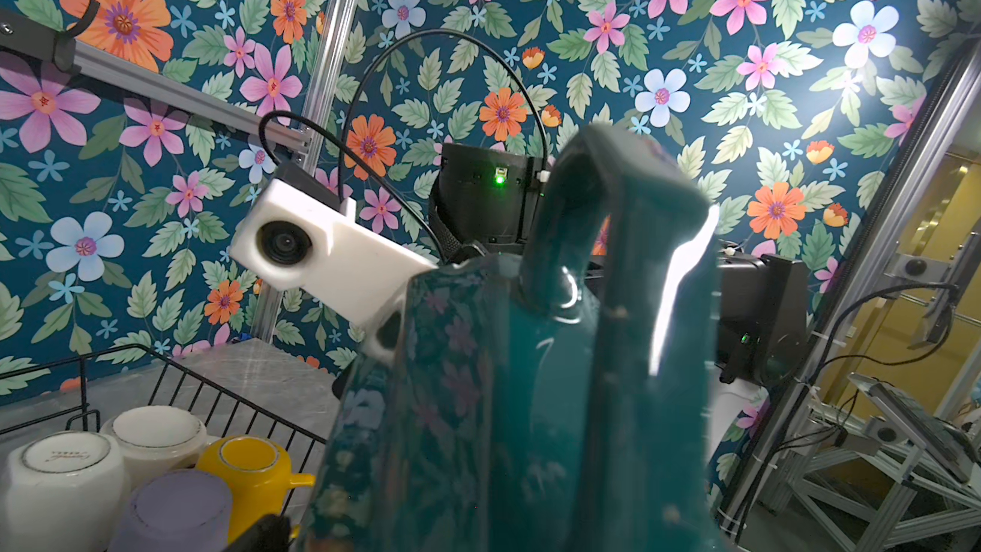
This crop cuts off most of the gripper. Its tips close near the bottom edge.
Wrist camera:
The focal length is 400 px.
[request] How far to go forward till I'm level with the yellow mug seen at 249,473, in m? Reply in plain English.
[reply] Projected onto the approach axis, the distance from the fingertips to the yellow mug seen at 249,473 comes to 0.201 m.
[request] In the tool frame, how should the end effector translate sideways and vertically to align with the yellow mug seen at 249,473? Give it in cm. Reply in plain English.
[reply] The sideways and vertical offset from the gripper's axis to the yellow mug seen at 249,473 is 20.7 cm to the left and 19.7 cm down.
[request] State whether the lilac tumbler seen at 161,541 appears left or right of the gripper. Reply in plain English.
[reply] Compared with the jaws, the lilac tumbler seen at 161,541 is off to the left.
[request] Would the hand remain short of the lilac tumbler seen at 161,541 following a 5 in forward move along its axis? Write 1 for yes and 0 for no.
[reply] 0
